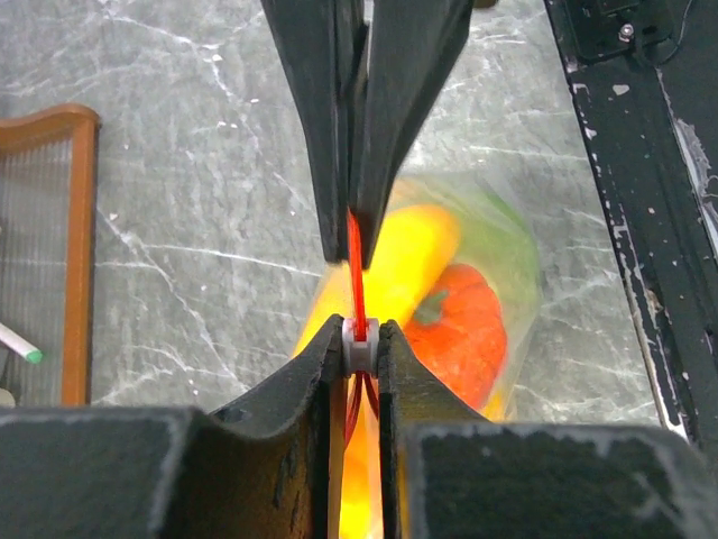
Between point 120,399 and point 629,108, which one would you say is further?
point 120,399

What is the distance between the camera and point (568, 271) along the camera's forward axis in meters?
0.35

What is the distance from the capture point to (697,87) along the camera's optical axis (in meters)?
0.34

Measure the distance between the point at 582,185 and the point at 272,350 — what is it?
284mm

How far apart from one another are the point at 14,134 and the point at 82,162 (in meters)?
0.10

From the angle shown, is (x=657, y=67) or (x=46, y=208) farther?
(x=46, y=208)

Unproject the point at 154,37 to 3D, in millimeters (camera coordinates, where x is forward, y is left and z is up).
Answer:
(543, 224, 255)

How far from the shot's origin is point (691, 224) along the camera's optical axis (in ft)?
1.07

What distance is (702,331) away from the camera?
313mm

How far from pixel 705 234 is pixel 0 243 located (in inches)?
26.43

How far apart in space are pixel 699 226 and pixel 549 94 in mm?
152

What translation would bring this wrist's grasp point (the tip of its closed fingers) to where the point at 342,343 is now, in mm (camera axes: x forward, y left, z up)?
(-24, 6, -1)

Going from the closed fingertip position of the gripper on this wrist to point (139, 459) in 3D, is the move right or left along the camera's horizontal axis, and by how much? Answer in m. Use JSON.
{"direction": "left", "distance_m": 0.017}

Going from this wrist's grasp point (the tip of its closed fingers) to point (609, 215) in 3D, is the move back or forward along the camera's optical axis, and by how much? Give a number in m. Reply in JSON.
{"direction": "forward", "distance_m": 0.200}

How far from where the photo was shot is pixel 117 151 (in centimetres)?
52.5

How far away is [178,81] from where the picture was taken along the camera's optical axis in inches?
20.38

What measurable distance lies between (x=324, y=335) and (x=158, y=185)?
1.404 feet

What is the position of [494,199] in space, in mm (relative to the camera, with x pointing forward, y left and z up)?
(381, -108, 56)

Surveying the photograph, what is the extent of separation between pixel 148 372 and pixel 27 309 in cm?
16.9

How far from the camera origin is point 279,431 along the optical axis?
65 mm

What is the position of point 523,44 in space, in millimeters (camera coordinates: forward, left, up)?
(400, -139, 190)

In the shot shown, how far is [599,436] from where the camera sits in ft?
0.11

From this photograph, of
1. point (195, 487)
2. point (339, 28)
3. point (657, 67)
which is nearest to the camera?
point (195, 487)

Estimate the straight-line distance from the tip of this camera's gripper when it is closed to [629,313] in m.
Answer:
0.26

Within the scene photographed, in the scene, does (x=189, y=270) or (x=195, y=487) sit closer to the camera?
(x=195, y=487)

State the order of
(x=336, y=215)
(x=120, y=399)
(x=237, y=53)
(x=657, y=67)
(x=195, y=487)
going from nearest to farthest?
(x=195, y=487) → (x=336, y=215) → (x=657, y=67) → (x=120, y=399) → (x=237, y=53)

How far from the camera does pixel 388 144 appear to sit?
0.351ft
